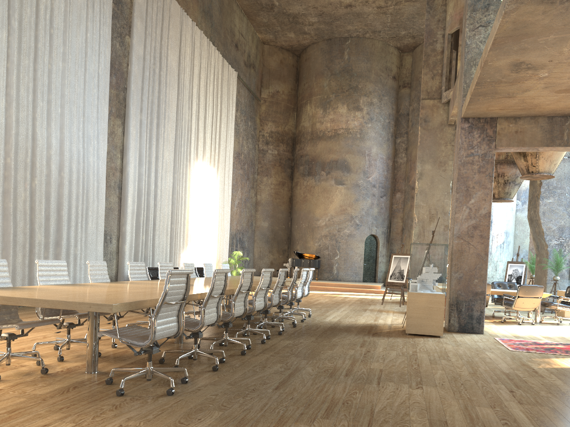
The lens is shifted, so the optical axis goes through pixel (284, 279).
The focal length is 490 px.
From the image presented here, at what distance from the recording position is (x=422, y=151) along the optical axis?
51.1 feet

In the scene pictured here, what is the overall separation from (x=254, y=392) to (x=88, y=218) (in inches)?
330

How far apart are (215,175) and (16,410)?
608 inches

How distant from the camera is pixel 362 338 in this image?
753 cm

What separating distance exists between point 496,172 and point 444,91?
355cm

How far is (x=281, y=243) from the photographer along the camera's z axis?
80.9 feet

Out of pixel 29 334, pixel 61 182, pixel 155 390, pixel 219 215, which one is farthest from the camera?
pixel 219 215

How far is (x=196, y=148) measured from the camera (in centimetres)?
1649

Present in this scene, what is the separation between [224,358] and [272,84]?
2124cm

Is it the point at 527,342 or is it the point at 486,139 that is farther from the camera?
the point at 486,139

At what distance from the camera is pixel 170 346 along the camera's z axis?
6.10 meters

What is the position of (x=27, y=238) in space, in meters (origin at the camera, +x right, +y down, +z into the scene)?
(-4.86, -0.78, 9.24)

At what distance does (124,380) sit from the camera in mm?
3884

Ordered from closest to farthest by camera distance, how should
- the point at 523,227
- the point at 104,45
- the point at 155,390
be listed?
the point at 155,390 < the point at 104,45 < the point at 523,227

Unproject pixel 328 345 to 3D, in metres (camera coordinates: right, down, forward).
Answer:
(0.60, 0.91, 6.76)

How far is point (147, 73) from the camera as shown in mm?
13083

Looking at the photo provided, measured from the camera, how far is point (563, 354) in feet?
22.7

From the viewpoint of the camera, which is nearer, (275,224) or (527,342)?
(527,342)

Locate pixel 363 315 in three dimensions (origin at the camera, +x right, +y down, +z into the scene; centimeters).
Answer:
(178, 81, 1106)

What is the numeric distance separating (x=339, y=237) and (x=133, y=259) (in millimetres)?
11779

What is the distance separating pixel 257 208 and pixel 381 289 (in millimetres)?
7590

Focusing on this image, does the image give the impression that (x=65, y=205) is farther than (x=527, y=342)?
Yes

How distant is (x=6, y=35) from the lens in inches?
339
